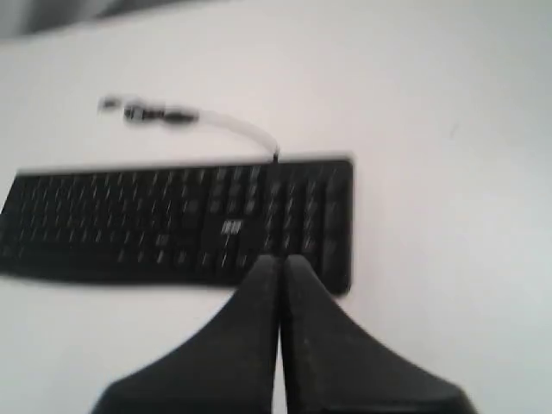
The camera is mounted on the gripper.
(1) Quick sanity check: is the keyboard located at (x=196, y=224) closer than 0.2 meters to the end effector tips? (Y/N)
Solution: N
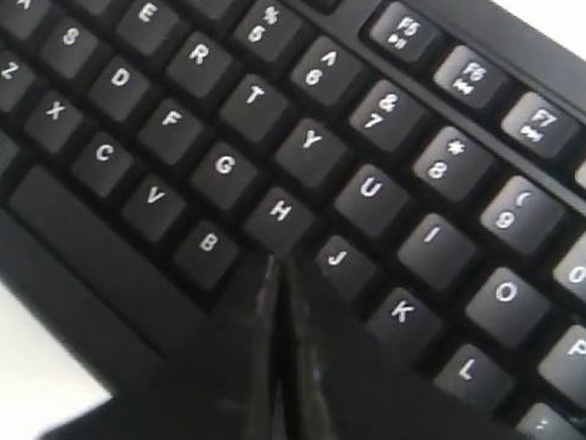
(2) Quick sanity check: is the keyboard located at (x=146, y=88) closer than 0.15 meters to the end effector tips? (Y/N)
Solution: Y
